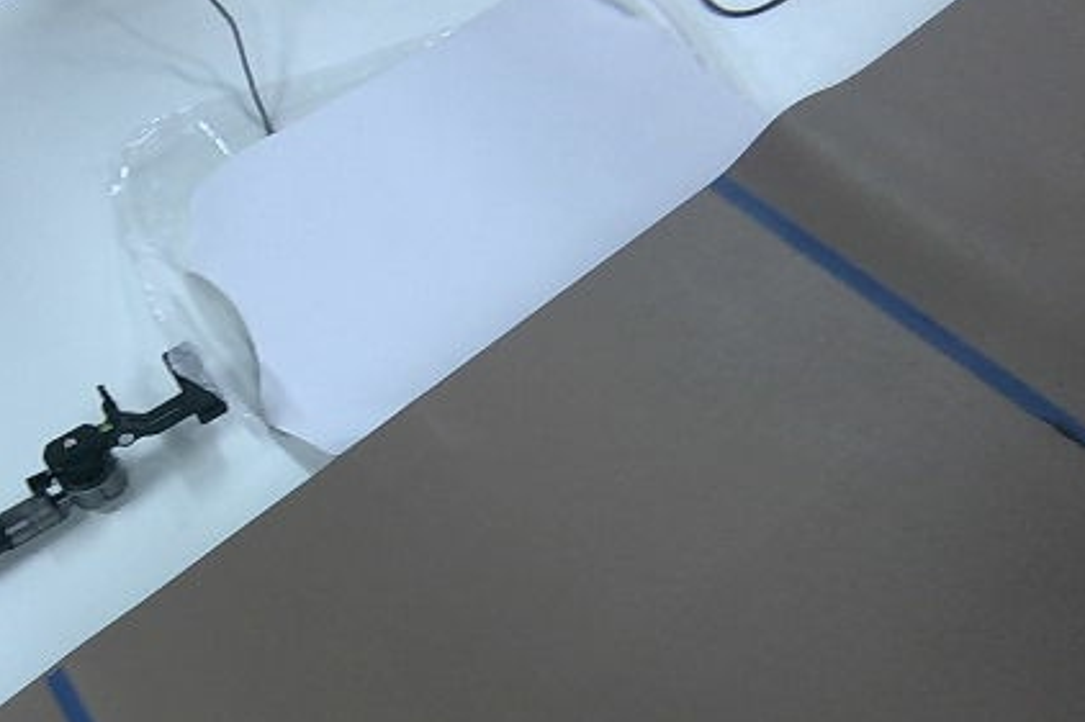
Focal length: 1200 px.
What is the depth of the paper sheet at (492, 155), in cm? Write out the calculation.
Real size ~ 34.0 cm
Opposite edges: (250, 332), (664, 31)
Apparent size = sqrt((664 - 250)**2 + (332 - 31)**2) = 512 px
Distance = focal length * real size / apparent size = 1200 * 34.0 / 512 = 79.7 cm
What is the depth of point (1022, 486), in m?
0.482
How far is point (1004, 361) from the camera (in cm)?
51.1
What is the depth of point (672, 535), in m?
0.511
